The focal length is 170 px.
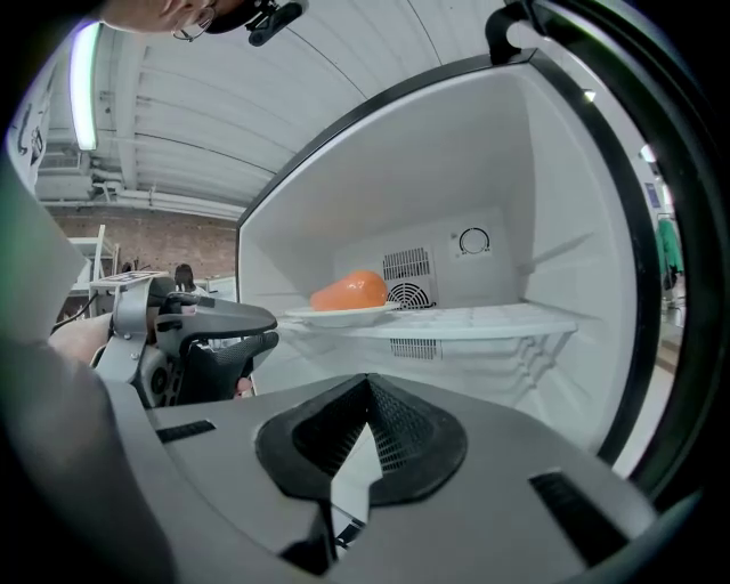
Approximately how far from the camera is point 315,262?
0.350 m

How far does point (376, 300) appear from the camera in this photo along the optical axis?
0.157 meters

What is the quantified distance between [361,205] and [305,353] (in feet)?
0.899

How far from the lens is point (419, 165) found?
13.8cm

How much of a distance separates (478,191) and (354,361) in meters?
0.381

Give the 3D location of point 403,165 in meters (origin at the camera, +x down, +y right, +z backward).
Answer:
(-0.116, 0.035, -0.139)

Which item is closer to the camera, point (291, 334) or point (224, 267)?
point (291, 334)

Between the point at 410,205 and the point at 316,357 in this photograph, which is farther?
the point at 316,357

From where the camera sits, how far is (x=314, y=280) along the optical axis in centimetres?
34.6

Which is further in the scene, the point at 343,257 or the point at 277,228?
the point at 343,257

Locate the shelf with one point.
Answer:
(480, 322)

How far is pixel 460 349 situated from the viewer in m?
0.245

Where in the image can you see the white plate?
(332,317)

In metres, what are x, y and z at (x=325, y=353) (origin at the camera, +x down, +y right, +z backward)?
(0.134, -0.087, -0.351)

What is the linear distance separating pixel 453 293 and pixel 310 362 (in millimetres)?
289

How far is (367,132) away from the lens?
10.4cm

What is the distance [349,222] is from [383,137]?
0.150 meters

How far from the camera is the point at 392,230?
0.301 m

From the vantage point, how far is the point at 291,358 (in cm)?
28.4
